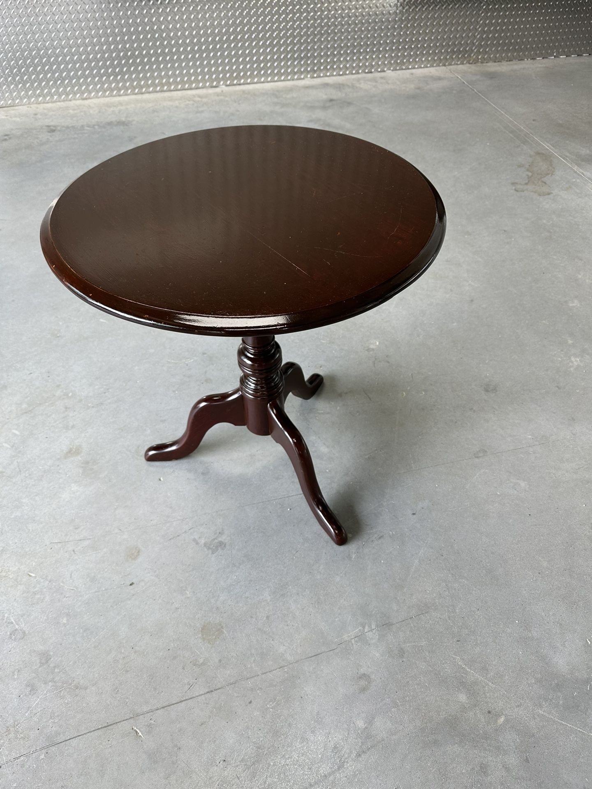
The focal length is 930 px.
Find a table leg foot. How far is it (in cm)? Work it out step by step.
Position in the image: (304, 469)
Edge pixels: (272, 402), (338, 543)
Size in pixels = √((338 − 272)² + (543 − 402)²) = 156 px
True size ≈ 26.0 cm
Depth = focal length × true size ÷ size in pixels = 930 × 26.0 ÷ 156 = 155.0 cm
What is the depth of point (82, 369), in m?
1.87
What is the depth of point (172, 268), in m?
1.21
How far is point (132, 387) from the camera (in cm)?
183.1
